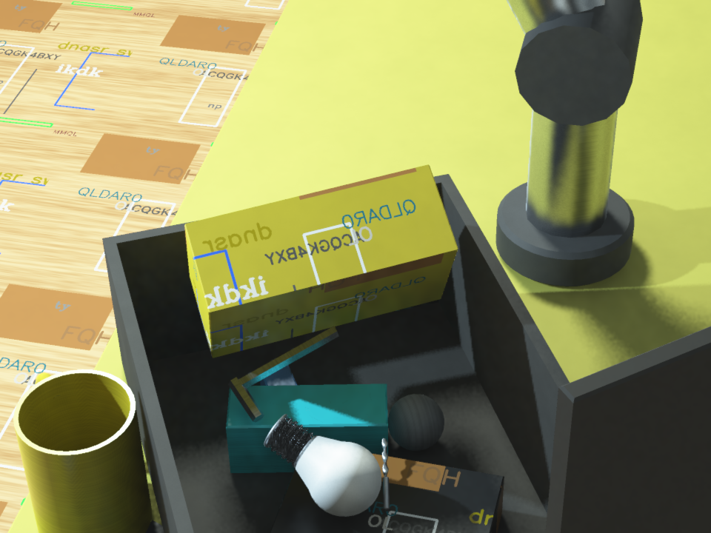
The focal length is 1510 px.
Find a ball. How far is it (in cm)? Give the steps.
Position in the image: (415, 422)
Endpoints: (388, 422), (444, 422)
Size in the image = 444 - 388 = 56 px
Physical size ≈ 3.9 cm
Depth = focal length · physical size / size in the image = 1510 · 3.9 / 56 = 105.2 cm
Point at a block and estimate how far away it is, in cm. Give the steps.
Position in the image: (311, 411)
Endpoints: (226, 429), (387, 426)
Size in the image = √((387 - 226)² + (429 - 426)²) = 161 px
Physical size ≈ 11.0 cm
Depth = focal length · physical size / size in the image = 1510 · 11.0 / 161 = 103.2 cm
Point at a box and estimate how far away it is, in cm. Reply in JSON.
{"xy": [320, 260], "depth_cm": 97.7}
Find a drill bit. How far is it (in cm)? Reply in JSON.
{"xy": [385, 478], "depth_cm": 98.9}
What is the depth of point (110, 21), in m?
2.808
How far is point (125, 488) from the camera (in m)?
0.977
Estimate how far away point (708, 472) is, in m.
0.519
